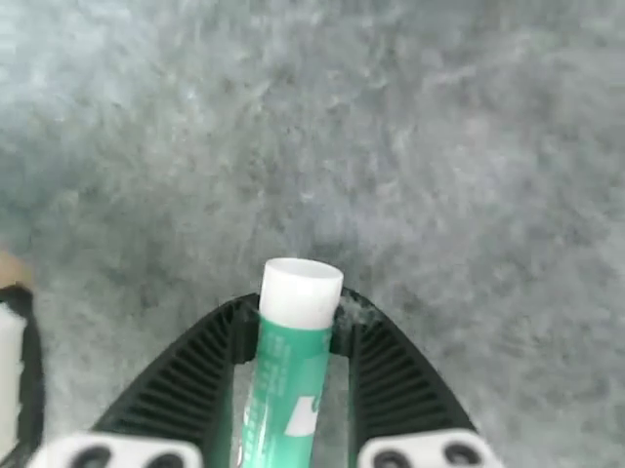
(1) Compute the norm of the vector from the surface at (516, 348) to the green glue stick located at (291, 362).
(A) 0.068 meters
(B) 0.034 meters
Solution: A
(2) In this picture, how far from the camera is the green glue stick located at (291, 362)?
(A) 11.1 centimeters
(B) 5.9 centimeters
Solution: A
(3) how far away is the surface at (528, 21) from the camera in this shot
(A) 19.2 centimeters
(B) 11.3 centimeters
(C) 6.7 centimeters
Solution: B
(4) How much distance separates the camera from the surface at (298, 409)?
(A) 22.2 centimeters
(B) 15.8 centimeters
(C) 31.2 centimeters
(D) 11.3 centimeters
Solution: D
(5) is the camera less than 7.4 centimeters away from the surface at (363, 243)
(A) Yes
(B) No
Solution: B
